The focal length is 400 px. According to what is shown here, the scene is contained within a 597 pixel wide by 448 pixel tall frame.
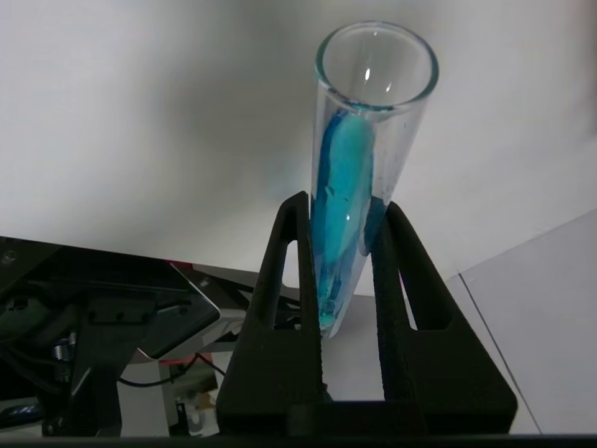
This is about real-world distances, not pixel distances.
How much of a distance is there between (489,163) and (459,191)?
0.044m

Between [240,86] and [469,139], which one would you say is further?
[469,139]

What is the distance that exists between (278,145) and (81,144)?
4.36 inches

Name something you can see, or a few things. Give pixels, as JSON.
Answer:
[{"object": "tube", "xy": [357, 155]}]

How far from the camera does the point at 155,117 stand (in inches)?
8.07

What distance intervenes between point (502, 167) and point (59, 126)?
0.373 metres

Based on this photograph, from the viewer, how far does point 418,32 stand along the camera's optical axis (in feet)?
0.685

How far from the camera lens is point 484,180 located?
403mm

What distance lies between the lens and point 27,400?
1.450 feet

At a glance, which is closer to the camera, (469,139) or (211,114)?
(211,114)

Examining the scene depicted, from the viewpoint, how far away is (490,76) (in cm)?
25.9

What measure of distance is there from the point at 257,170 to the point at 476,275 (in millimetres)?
618

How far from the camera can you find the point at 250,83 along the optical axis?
0.671 feet

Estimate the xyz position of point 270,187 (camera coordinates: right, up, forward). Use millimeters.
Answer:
(-21, 27, 294)

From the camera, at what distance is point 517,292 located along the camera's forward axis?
0.707 m

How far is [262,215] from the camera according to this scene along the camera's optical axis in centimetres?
32.6

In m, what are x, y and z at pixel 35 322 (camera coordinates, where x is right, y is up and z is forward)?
(-0.252, -0.094, 0.387)

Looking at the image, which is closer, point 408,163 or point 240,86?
point 240,86
